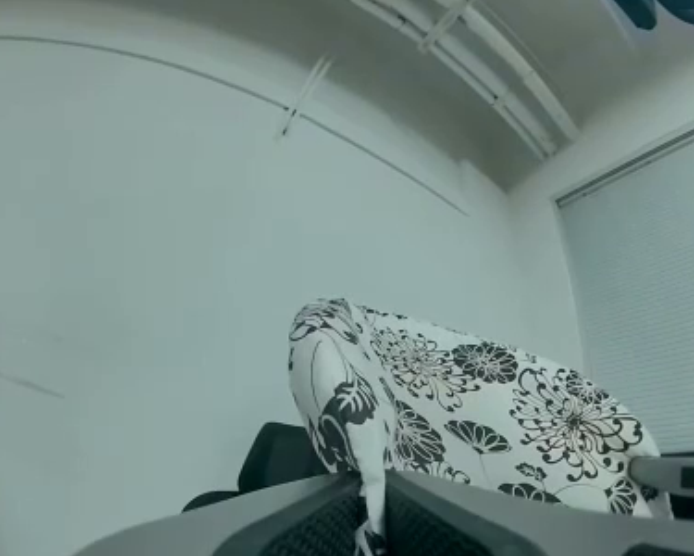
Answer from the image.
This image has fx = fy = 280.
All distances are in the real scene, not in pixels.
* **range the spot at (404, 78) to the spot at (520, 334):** 150.8 cm
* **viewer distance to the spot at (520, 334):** 105.2 cm
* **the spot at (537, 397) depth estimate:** 24.7 cm
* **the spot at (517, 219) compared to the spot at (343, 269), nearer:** the spot at (343, 269)
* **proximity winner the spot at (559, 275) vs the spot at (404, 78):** the spot at (559, 275)
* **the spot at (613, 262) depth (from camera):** 97.9 cm
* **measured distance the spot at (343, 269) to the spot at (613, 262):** 122.5 cm
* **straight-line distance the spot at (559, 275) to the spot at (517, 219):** 42.0 cm
